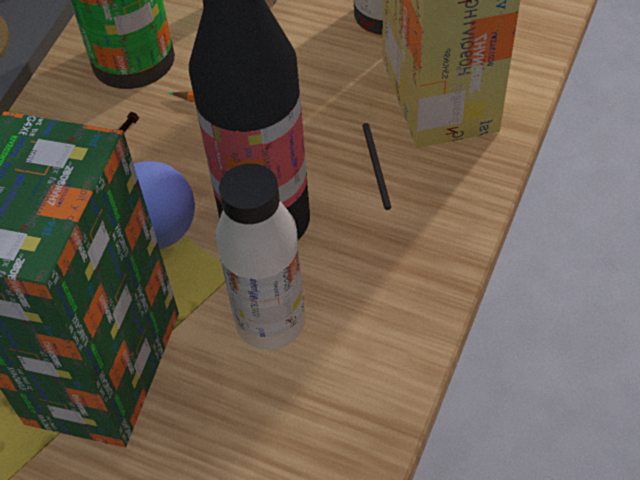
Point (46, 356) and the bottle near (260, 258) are 0.118m apart.
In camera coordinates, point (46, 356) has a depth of 0.465m.
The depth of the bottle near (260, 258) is 0.502m.
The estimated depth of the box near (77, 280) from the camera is 0.436m.
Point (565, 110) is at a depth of 1.501m.
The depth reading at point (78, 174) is 0.442m.
